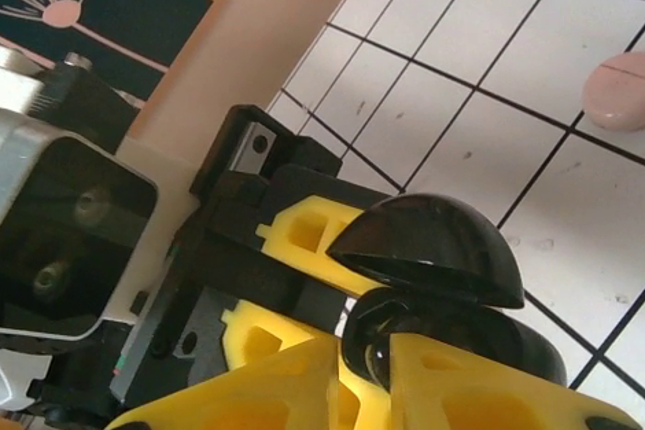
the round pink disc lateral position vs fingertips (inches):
right: 6.1
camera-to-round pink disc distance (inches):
12.1
